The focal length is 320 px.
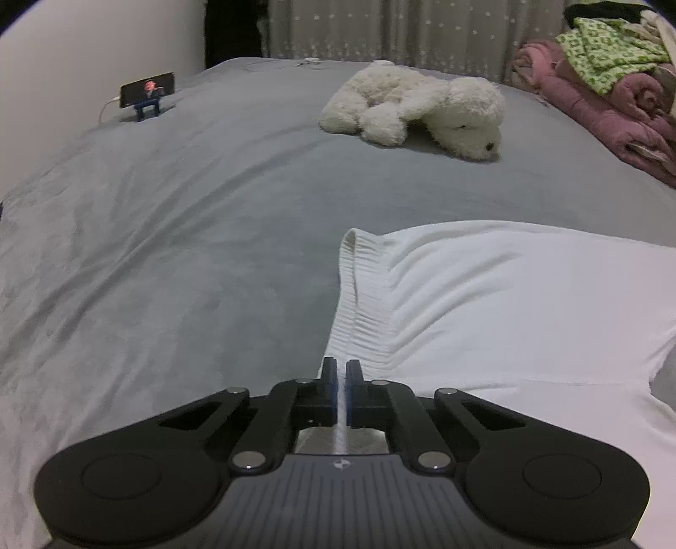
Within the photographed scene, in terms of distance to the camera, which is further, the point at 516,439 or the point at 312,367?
the point at 312,367

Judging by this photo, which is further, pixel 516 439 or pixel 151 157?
pixel 151 157

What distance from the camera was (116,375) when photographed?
16.0cm

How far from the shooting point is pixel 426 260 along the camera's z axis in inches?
8.90

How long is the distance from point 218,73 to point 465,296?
1.324 m

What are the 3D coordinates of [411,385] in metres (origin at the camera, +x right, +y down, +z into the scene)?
(0.038, 0.051, 0.163)

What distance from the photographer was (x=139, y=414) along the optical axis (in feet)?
0.475

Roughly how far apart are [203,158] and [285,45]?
2.246 meters

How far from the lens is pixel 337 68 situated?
94.2cm

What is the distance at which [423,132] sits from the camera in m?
0.411

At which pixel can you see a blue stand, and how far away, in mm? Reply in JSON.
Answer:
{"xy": [147, 103], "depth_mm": 608}

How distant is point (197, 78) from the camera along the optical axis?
956mm

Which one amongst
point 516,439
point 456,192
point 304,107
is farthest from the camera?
point 304,107

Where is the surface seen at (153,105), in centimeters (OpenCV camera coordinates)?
(-51.7, -50.9, 63.8)

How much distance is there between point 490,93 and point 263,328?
41.0cm

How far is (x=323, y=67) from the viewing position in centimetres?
94.6

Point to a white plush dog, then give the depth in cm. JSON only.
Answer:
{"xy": [418, 110], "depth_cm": 34.9}

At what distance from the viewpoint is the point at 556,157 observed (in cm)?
44.9

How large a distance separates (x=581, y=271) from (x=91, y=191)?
0.610 metres
